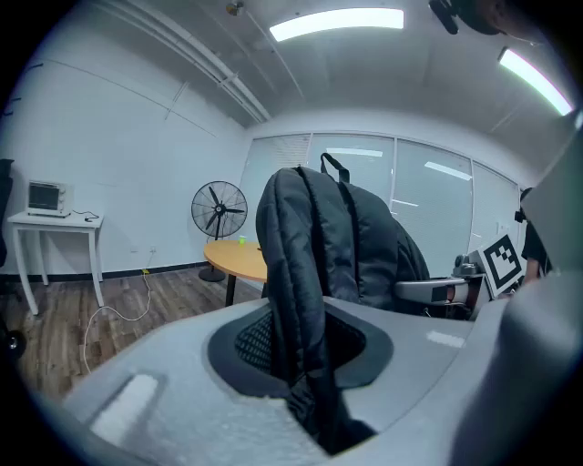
Prompt: What's the distance to the floor fan @ (219, 210) from the camera position in metres?
Response: It's roughly 1.69 m from the lens.

Prompt: What's the 3D distance the floor fan @ (219, 210) to the dark fabric @ (296, 299) in metres?
Response: I get 1.91 m.

Prompt: Distance of the table @ (239, 257) relative to the point at (245, 149) in metres?
Response: Approximately 2.03 m.

Prompt: Which of the point at (245, 149) and the table @ (239, 257) is the camera farther from?
Response: The more distant is the point at (245, 149).

